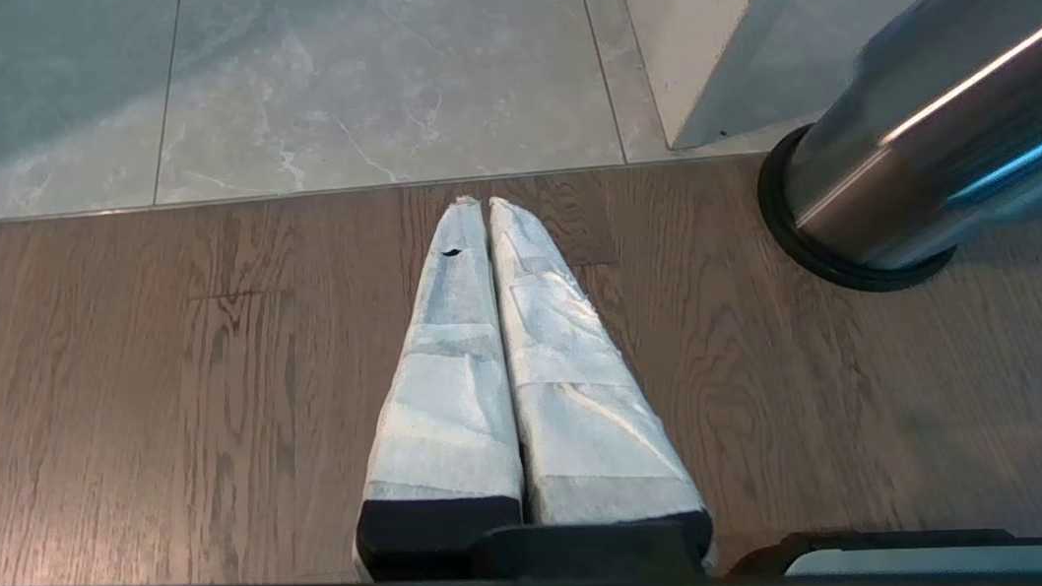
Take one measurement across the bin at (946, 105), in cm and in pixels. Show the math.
Physical size ≈ 20.7 cm
Opposite edges: (884, 27), (1029, 208)
Size in pixels = sqrt((1029 - 884)^2 + (208 - 27)^2) = 232 px
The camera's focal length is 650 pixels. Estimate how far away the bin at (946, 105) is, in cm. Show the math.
Depth = focal length * physical size / size in pixels = 650 * 20.7 / 232 = 58.0 cm
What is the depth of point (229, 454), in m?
0.686
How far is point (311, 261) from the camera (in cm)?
77.7
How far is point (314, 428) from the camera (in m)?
0.694
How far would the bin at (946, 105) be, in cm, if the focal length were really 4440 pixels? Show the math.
Depth = focal length * physical size / size in pixels = 4440 * 20.7 / 232 = 396.2 cm
